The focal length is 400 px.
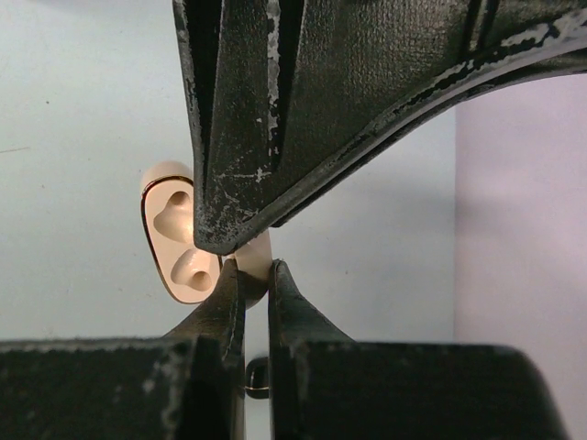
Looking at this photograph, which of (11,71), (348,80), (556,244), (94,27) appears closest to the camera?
(348,80)

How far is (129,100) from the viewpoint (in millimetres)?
378

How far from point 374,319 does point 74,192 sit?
0.425 m

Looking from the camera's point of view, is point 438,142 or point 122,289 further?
point 438,142

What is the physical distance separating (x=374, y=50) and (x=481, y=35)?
0.063 feet

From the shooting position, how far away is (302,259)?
1.641 ft

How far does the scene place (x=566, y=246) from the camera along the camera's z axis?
0.574 meters

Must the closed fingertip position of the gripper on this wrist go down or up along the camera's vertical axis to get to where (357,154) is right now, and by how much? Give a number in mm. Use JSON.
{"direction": "up", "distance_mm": 33}

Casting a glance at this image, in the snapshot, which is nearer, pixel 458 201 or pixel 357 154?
pixel 357 154

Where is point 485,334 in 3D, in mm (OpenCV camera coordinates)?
(303, 181, 650)

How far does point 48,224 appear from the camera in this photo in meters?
0.332

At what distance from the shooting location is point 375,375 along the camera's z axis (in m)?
0.033

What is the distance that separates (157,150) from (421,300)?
0.462 metres

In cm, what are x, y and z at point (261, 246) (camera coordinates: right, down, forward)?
(-1.1, 0.9, 13.3)

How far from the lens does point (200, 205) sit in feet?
0.360

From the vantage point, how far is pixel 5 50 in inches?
12.45

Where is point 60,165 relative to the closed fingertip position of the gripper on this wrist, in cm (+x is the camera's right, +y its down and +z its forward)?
(-19.8, -6.7, 19.0)

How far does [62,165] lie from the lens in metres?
0.341

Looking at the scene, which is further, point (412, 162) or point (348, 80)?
point (412, 162)

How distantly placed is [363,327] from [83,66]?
46.6 centimetres

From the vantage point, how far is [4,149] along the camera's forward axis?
31.3cm

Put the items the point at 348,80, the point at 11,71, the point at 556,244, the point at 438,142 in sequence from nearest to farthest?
the point at 348,80 → the point at 11,71 → the point at 556,244 → the point at 438,142

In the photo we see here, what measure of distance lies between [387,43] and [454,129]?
685 mm

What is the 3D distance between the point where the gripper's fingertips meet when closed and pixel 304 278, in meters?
0.358

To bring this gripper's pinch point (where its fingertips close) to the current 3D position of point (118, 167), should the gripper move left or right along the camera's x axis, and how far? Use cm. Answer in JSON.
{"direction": "left", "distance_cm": 15.7}

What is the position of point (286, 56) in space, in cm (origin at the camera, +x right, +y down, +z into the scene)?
(-0.2, -3.7, 8.9)

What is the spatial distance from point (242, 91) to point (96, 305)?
330 mm
